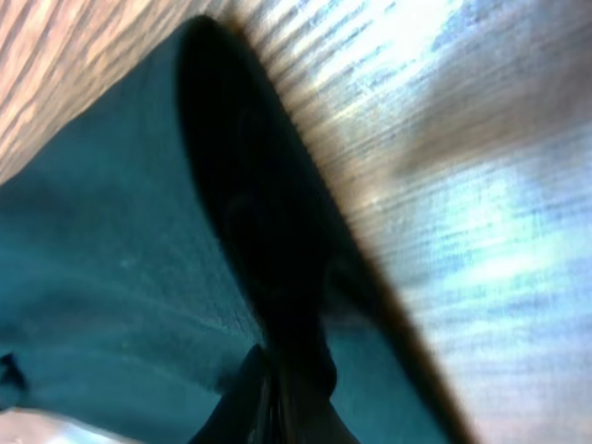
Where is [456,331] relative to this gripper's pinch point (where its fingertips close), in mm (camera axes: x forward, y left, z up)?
(23, -52, 3)

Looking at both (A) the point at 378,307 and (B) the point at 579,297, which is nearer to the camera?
(B) the point at 579,297

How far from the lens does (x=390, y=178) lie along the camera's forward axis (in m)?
0.099

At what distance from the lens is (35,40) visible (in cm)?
12.5

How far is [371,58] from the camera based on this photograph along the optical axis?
0.085 meters

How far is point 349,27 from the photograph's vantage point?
83 millimetres

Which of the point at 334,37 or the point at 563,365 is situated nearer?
the point at 334,37

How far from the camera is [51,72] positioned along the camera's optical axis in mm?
131

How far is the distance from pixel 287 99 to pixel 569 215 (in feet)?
0.221

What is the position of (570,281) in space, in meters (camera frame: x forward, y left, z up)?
(0.095, -0.063, -0.014)

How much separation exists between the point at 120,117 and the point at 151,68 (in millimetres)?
23

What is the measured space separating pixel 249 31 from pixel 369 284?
0.254 feet

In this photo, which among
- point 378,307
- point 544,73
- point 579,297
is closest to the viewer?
point 544,73

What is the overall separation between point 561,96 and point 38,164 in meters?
0.182

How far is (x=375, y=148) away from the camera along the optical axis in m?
0.097

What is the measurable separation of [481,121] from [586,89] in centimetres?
1.7

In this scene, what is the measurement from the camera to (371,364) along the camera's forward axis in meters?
0.136

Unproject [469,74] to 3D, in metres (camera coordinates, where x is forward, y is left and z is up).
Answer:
(0.079, -0.034, 0.029)

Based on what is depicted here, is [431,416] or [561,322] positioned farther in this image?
[431,416]

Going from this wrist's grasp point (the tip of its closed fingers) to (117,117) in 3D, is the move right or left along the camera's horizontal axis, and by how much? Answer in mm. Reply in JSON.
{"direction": "left", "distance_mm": 51}

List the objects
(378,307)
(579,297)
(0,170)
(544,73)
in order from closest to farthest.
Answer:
1. (544,73)
2. (579,297)
3. (378,307)
4. (0,170)

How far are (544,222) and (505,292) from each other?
23 mm

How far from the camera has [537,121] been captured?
7.9 centimetres

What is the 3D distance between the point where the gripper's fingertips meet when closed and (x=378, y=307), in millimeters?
44

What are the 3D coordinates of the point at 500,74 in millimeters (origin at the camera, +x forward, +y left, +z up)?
(77, -38, 28)

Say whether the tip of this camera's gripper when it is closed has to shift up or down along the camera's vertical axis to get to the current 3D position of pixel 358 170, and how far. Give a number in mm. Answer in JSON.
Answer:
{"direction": "up", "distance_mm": 47}

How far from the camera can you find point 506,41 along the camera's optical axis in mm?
74
